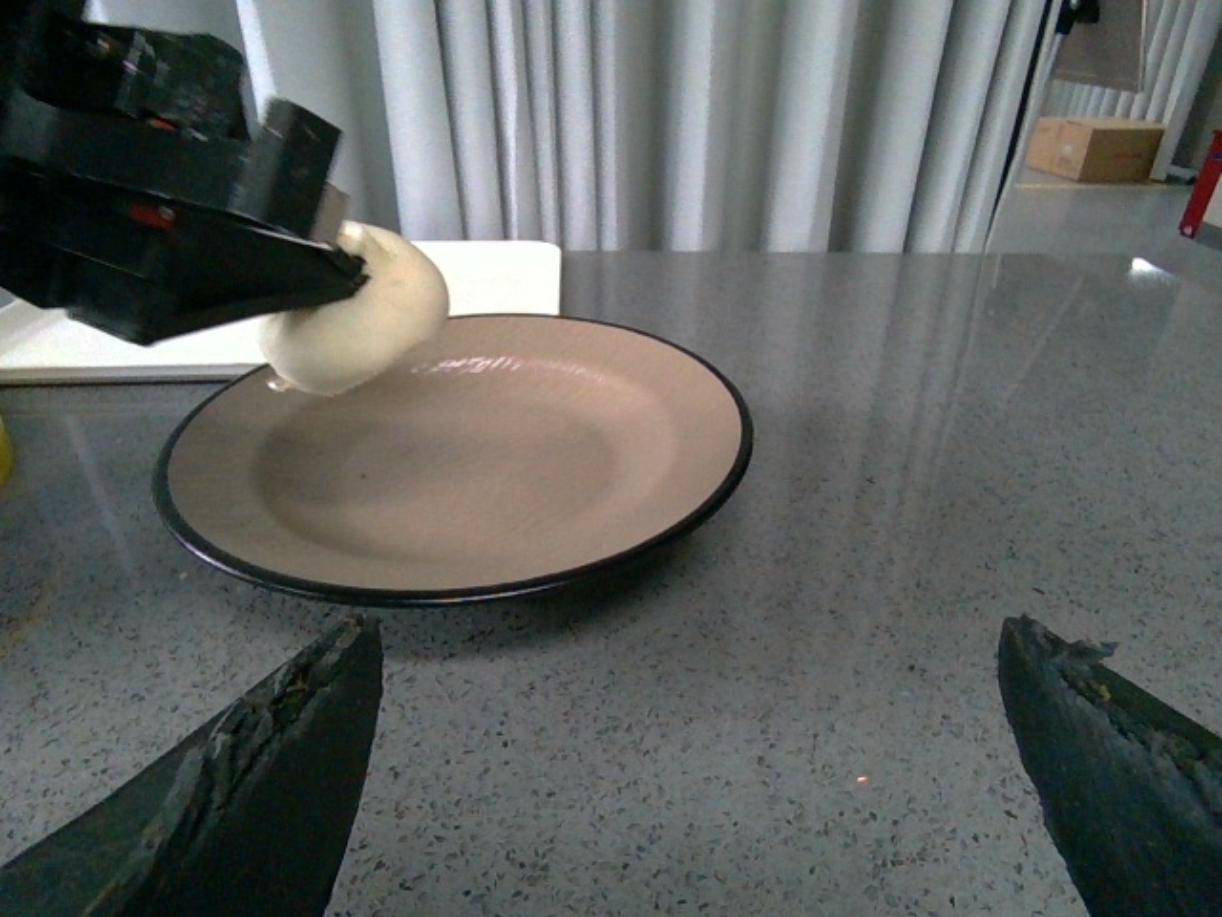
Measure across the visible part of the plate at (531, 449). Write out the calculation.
Physical span ≈ 21.2 cm
Opposite edges: (155, 491), (751, 429)
Span in the image = √((751 − 155)² + (491 − 429)²) = 599 px
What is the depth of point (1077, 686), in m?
0.08
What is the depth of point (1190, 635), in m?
0.27
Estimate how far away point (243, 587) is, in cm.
28.5
